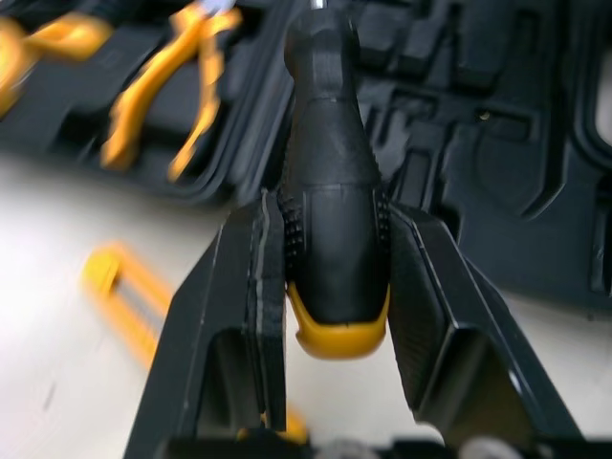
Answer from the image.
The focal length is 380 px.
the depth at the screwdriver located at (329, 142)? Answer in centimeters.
8.6 cm.

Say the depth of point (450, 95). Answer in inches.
7.5 in.

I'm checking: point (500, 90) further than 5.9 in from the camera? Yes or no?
Yes.

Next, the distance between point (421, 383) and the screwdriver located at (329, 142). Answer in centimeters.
5.3 cm.

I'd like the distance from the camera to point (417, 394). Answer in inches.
2.6 in.

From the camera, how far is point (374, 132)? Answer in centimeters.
18.7 cm.

